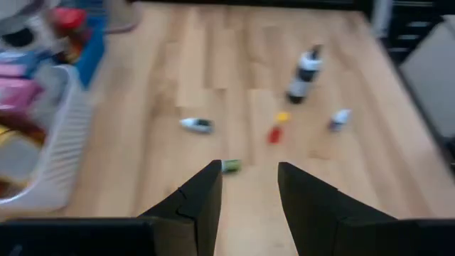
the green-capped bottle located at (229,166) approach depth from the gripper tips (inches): 7.8
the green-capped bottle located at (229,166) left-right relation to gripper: left
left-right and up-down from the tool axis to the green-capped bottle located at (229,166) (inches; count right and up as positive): -0.4, -4.3
